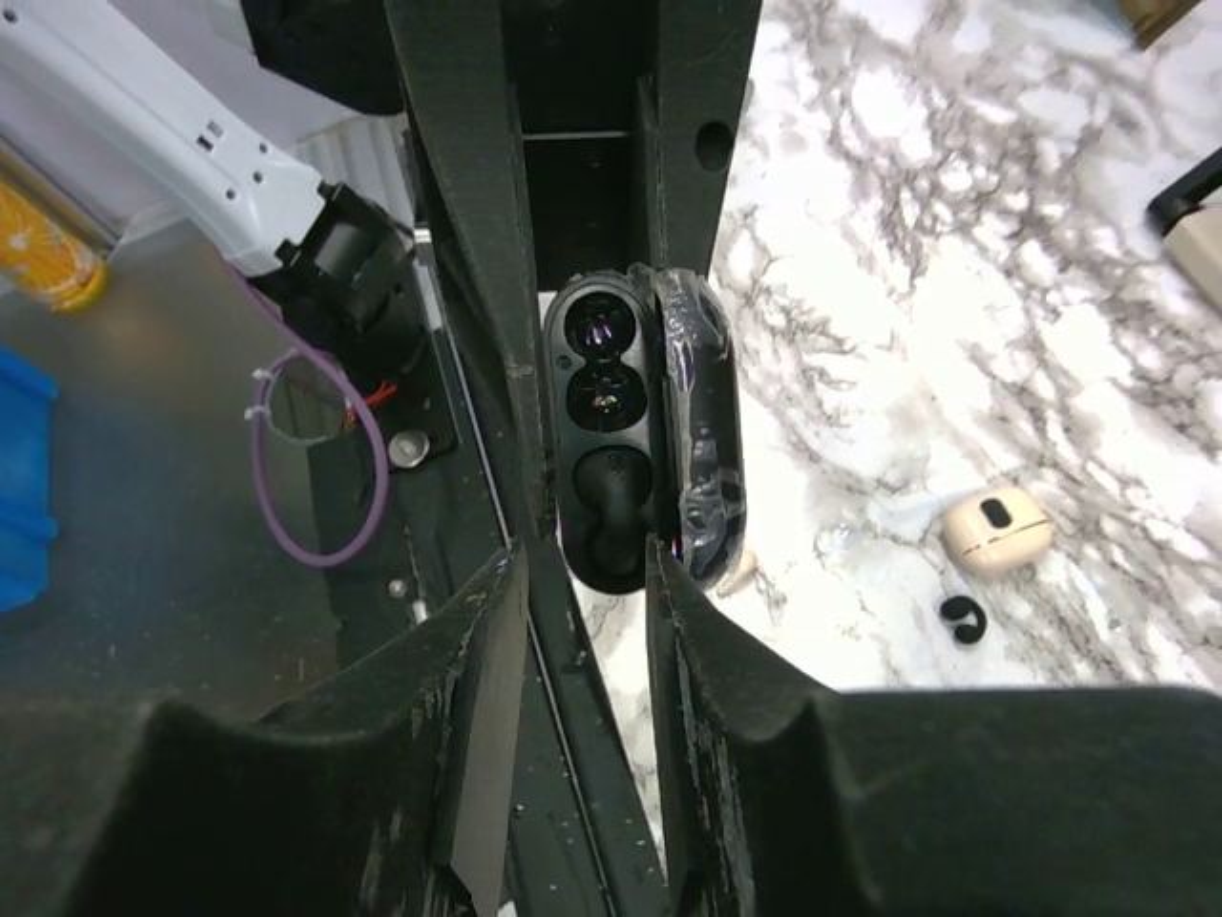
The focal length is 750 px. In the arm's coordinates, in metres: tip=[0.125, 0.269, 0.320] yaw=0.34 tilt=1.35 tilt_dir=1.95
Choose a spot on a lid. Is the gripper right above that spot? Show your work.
Lid: at (697, 430)
Going straight down, the gripper lands at: (596, 577)
Gap right in the image ~ 0.025 m
Gap up in the image ~ 0.018 m
Image right, in the arm's axes = (cos(yaw), sin(yaw)) = (cos(0.34), sin(0.34)) = (0.943, 0.333)
Image up, in the arm's axes = (-sin(yaw), cos(yaw)) = (-0.333, 0.943)
Move = gap right * image right + gap up * image up = 0.025 * (0.943, 0.333) + 0.018 * (-0.333, 0.943) = (0.018, 0.025) m
Goal = tip + move = (0.125, 0.269) + (0.018, 0.025) = (0.143, 0.294) m
Length of the move = sqrt(0.018**2 + 0.025**2) = 0.031 m
Lined up (within 0.02 m)? 0.031 >= 0.02, so no
